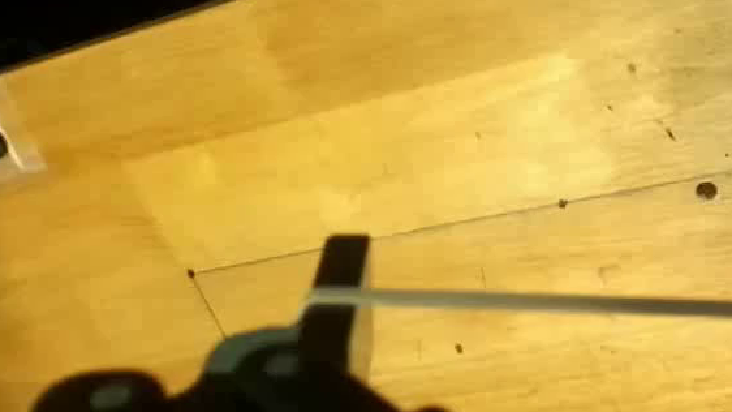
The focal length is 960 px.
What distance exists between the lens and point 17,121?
1.846ft

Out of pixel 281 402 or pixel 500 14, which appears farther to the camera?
pixel 500 14

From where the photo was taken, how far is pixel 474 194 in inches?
18.94

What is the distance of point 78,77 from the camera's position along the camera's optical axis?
1.744 feet

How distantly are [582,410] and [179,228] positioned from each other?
0.818 ft

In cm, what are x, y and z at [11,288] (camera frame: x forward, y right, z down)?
(63.7, -22.4, 5.1)

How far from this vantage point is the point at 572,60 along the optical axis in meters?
0.426

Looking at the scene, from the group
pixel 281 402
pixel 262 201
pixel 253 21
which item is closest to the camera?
pixel 281 402

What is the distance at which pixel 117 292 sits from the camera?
1.989 feet

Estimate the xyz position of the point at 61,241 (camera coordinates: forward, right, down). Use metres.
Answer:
(0.600, -0.183, 0.021)

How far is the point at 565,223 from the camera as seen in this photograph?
47.1 cm

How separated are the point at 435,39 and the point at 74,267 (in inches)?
11.39

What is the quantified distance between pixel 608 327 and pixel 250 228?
0.203m

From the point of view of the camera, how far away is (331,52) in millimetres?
468

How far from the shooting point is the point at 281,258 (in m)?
0.546

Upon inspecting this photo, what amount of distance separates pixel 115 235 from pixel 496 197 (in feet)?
0.779

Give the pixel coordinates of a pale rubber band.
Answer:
(599,303)
